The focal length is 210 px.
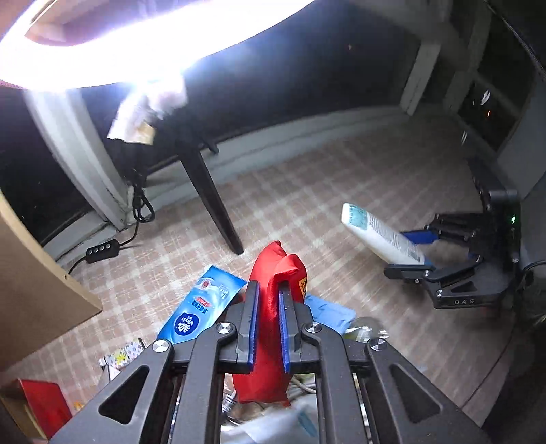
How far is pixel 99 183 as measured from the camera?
219 millimetres

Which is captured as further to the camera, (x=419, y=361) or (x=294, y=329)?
(x=419, y=361)

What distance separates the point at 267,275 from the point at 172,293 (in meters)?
0.172

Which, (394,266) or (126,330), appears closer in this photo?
(394,266)

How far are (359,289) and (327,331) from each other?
0.203m

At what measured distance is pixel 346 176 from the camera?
1.175ft

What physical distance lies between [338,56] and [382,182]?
0.993 ft

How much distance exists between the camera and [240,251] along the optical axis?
0.882 ft

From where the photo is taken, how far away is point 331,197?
0.328 metres

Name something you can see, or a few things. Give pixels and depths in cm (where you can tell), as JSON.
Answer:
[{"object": "wooden panel", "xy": [31, 273]}, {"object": "power strip", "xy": [102, 246], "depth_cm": 24.9}, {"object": "blue tissue pack", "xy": [201, 307], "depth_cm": 20.4}, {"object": "black table leg", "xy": [208, 195], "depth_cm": 22.5}, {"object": "bottle", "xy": [379, 236], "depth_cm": 19.1}, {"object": "red cloth pouch", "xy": [273, 273], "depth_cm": 12.2}]

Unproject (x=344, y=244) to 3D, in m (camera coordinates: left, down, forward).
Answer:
(-0.106, 0.019, 0.286)

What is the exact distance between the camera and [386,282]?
25.7 cm

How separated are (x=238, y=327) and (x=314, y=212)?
251 millimetres

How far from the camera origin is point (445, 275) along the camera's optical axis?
0.130 m

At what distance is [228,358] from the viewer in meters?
0.066

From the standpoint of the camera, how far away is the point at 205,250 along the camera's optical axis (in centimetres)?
27.0

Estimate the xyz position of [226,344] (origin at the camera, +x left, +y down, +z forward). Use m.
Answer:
(0.017, 0.045, 0.073)
